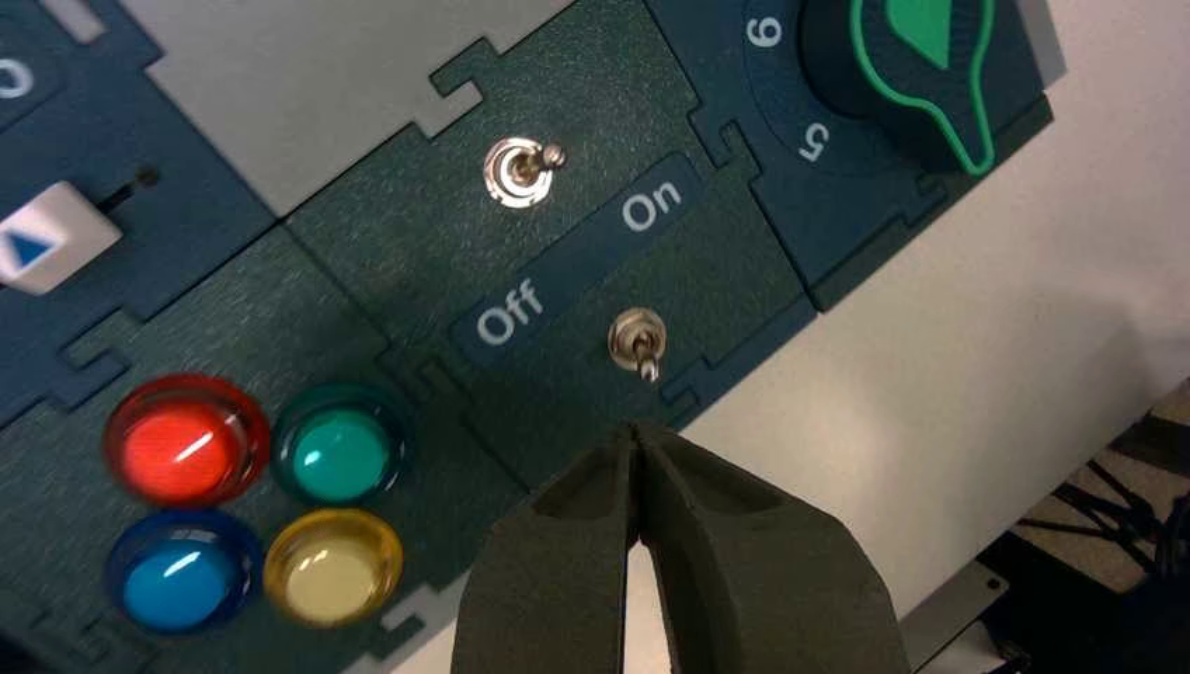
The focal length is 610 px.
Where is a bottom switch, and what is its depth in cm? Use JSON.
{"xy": [639, 341], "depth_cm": 16.5}
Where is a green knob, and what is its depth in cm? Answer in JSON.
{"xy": [912, 56], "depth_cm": 14.7}
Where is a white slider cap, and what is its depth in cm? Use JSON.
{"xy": [51, 236], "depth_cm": 11.1}
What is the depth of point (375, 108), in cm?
13.5
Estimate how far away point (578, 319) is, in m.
0.161
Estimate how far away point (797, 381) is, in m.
0.292
